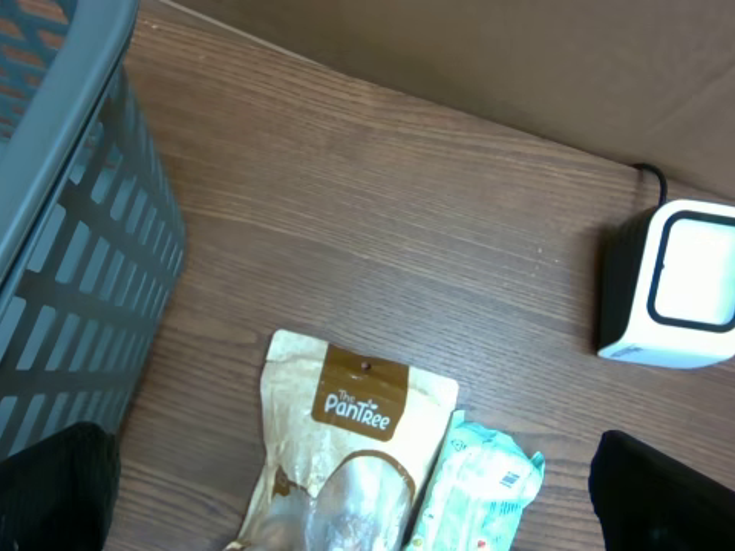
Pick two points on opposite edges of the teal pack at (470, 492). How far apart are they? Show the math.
Physical span: about 7.6 cm
Edge pixels: (430, 479), (523, 511)
Span in pixels = sqrt((523 - 430)^2 + (511 - 479)^2) = 98 px
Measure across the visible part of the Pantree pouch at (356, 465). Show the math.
Physical span: about 12.2 cm
Edge pixels: (265, 441), (421, 483)
Span in pixels = sqrt((421 - 265)^2 + (483 - 441)^2) = 162 px
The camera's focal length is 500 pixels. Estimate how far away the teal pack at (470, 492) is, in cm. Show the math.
Depth = focal length * physical span / span in pixels = 500 * 7.6 / 98 = 38.8 cm
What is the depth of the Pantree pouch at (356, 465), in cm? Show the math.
Depth = focal length * physical span / span in pixels = 500 * 12.2 / 162 = 37.7 cm
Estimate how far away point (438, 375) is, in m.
0.408
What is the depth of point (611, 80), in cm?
37.9
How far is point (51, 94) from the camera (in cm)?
15.7
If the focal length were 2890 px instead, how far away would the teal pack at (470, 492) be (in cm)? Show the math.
Depth = focal length * physical span / span in pixels = 2890 * 7.6 / 98 = 224.1 cm
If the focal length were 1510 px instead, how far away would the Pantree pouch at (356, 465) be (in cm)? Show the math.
Depth = focal length * physical span / span in pixels = 1510 * 12.2 / 162 = 113.7 cm
